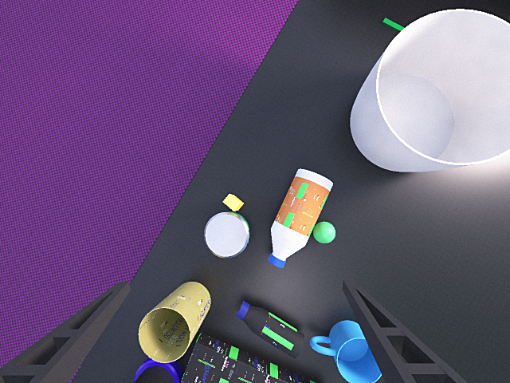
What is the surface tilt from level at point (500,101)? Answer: 87 deg
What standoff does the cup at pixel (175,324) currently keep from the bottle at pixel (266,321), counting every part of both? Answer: 0.054m
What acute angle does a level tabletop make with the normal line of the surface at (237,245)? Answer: 89 deg
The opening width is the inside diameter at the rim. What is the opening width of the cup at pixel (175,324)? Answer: 0.076m
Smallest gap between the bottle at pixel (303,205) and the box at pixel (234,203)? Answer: 0.068m
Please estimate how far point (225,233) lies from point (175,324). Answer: 0.192m
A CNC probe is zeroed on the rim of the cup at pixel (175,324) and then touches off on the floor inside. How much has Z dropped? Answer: 0.116m
